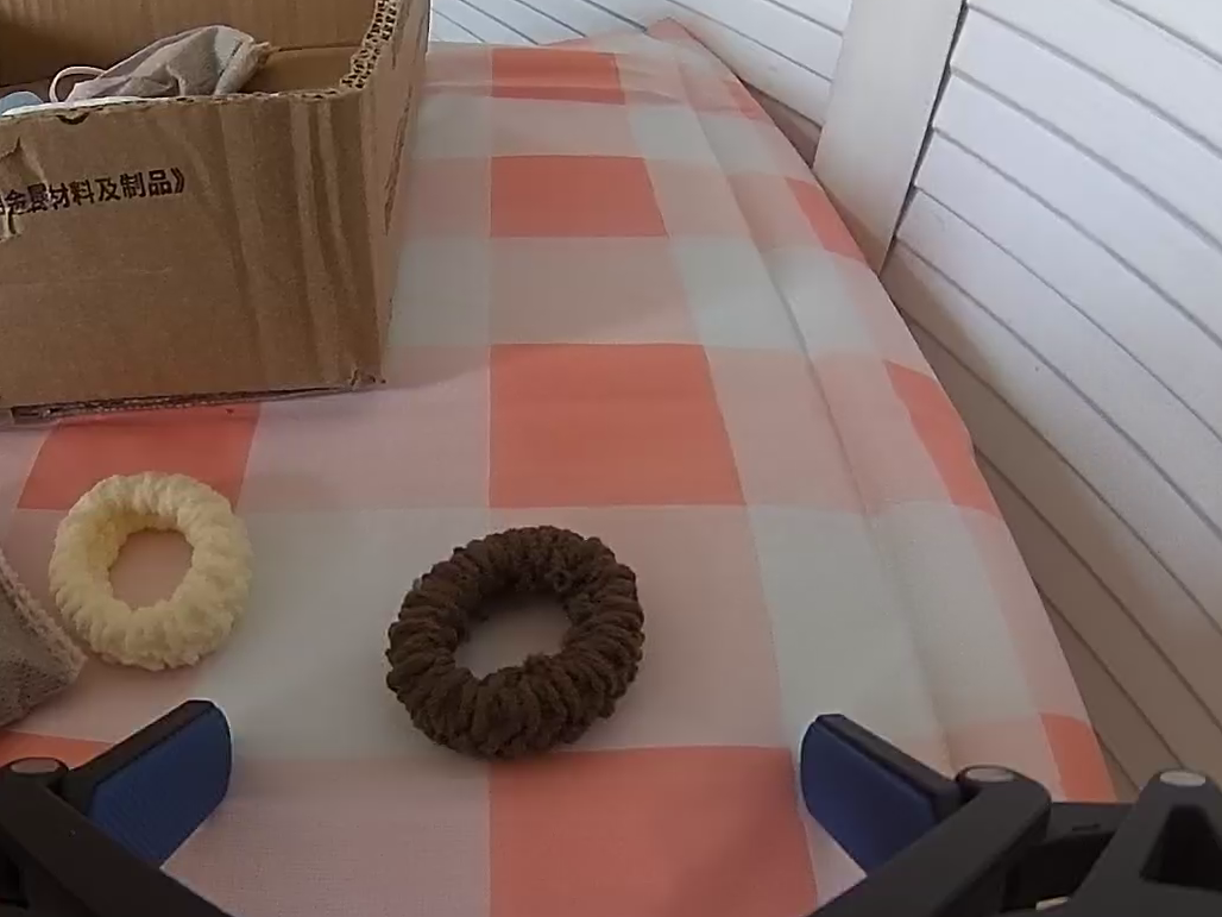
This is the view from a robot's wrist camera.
If you traced a finger across the picture starting from its left side, would it hit the cream scrunchie at x=189, y=622 after the brown scrunchie at x=539, y=703? no
Which direction, left or right as seen in the image, should the brown scrunchie at x=539, y=703 be nudged to get it closer to the cream scrunchie at x=189, y=622? left
Should someone behind the camera, looking the same way, grab the cardboard box at x=104, y=257 with their left or right hand if they want to reach across their body? right
